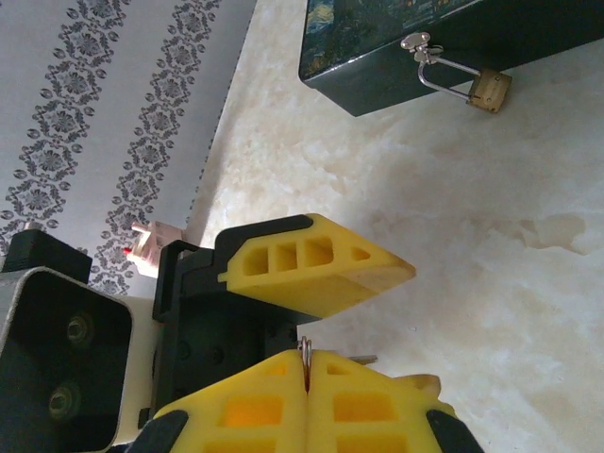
> Is the spot at [575, 419] nearer the camera than the spot at [192, 389], or is it the reverse?
the spot at [192, 389]
> Say which is nearer to the lens: the spot at [296, 45] or the spot at [396, 188].
the spot at [396, 188]
> distance the spot at [296, 45] and the spot at [339, 389]
Give it in centimetres.
about 53.8 centimetres
> Depth of the spot at [339, 389] from the viewer? Give it in centimetres.
about 7.1 centimetres
> What's the depth to the spot at [555, 419]? Give it in centimetres.
about 23.5 centimetres
> The spot at [123, 289]: more than 130 centimetres from the lens or not?
no
